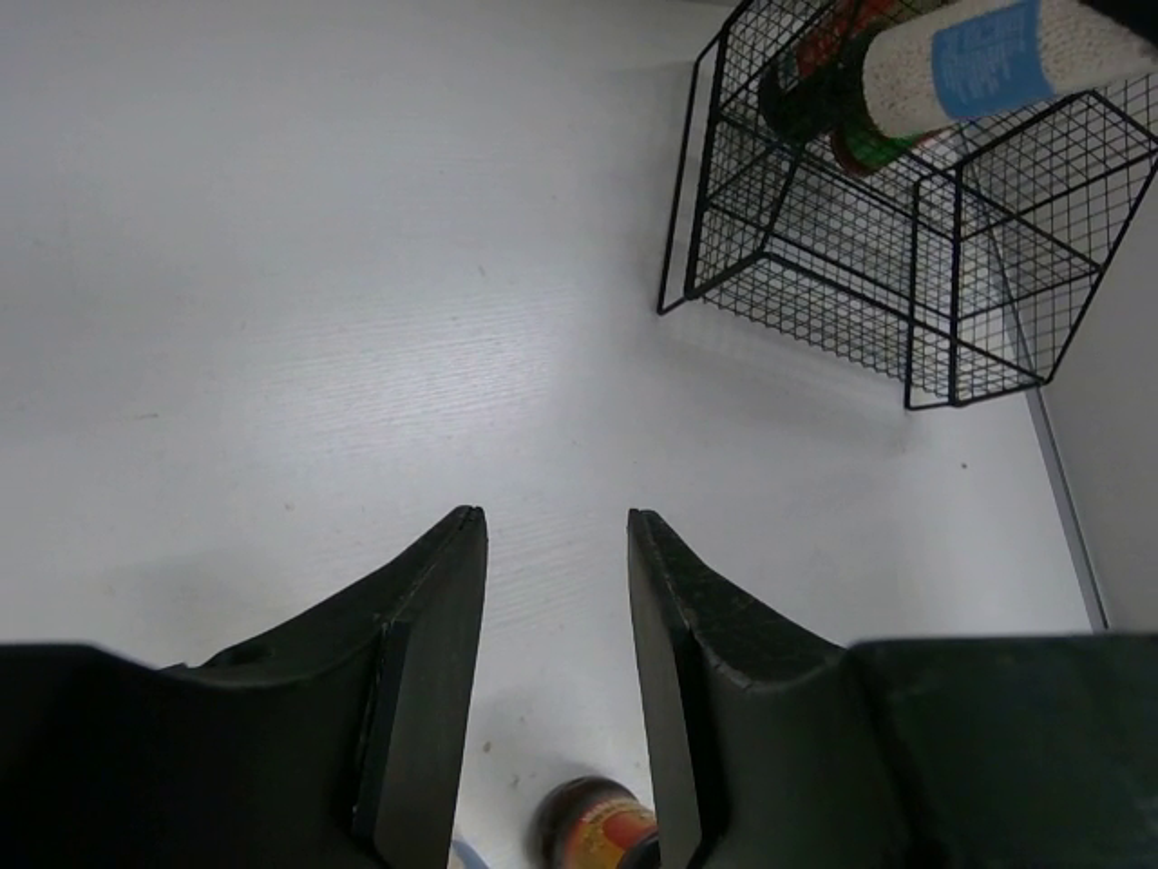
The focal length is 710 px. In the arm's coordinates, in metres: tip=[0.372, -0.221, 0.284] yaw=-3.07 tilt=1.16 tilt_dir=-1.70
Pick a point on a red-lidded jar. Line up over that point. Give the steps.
Red-lidded jar: at (597, 824)
Where the gripper would land: (369, 577)
Error right in the picture ~ 0.110 m
Error up in the picture ~ -0.124 m
Picture right, in the arm's axes = (cos(yaw), sin(yaw)) = (cos(-3.07), sin(-3.07)) = (-0.997, -0.072)
Picture up, in the arm's axes = (-sin(yaw), cos(yaw)) = (0.072, -0.997)
Move = error right * picture right + error up * picture up = 0.110 * (-0.997, -0.072) + (-0.124) * (0.072, -0.997) = (-0.119, 0.116) m
Goal = tip + move = (0.372, -0.221) + (-0.119, 0.116) = (0.253, -0.105) m
Distance to move = sqrt((-0.119)**2 + 0.116**2) = 0.166 m
Lined up before the move (within 0.02 m)? 0.166 >= 0.02, so no
